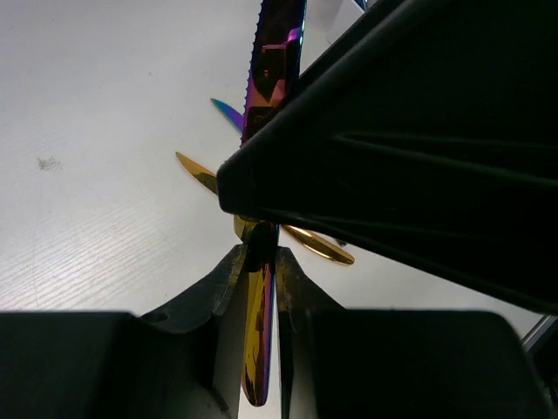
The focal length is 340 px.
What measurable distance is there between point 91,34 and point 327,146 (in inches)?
15.99

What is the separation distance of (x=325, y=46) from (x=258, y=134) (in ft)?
1.325

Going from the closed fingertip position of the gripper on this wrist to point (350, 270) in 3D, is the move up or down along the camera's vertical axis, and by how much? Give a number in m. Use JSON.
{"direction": "down", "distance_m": 0.042}

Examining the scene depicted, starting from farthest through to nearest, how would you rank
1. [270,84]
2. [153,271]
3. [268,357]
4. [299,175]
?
[153,271]
[268,357]
[270,84]
[299,175]

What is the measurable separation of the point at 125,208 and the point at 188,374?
0.306 metres

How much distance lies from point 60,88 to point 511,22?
0.403m

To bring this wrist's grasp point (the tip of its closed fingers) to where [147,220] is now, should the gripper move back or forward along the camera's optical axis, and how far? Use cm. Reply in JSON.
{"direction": "forward", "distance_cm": 18.2}

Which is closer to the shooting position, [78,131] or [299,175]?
[299,175]

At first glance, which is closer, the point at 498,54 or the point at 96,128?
the point at 498,54

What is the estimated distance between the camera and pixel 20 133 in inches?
12.86

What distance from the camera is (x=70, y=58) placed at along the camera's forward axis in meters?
0.355

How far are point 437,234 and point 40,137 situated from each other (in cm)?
37.9

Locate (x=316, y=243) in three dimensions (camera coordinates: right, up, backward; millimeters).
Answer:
(43, -30, -359)

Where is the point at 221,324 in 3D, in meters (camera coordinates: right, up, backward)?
(-0.012, -0.024, -0.076)

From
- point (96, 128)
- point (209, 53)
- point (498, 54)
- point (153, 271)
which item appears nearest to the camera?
point (498, 54)

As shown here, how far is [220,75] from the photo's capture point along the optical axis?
38.5cm

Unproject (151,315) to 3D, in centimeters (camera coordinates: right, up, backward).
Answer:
(-2.8, -2.2, -7.6)

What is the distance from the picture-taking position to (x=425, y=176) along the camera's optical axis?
6.4 centimetres

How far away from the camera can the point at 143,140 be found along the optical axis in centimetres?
35.0

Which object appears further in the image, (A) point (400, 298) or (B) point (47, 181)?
(A) point (400, 298)

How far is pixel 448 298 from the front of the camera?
377 mm

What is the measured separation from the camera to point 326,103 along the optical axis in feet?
0.213

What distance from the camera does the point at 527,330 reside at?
1.271ft

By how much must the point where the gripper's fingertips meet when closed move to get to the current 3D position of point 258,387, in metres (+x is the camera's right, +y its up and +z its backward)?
(-0.003, -0.070, -0.022)

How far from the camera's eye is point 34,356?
31 millimetres

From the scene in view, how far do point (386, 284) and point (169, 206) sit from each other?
0.241m

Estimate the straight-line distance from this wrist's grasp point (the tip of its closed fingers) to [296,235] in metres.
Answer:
0.209
